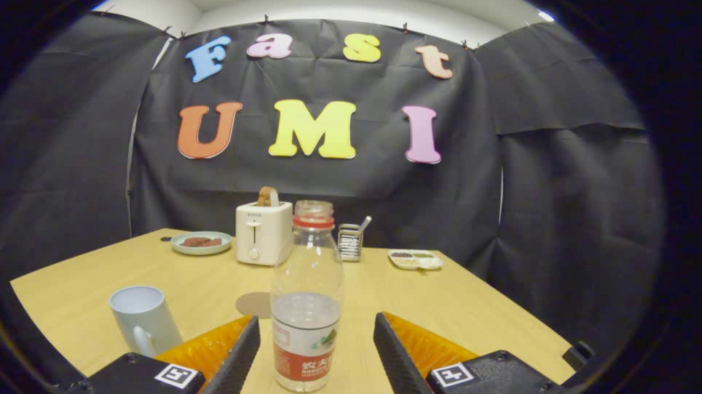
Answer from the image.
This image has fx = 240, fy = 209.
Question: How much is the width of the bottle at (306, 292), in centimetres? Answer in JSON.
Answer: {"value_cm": 5.5}

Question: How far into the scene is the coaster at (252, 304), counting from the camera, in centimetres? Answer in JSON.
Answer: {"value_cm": 37.7}

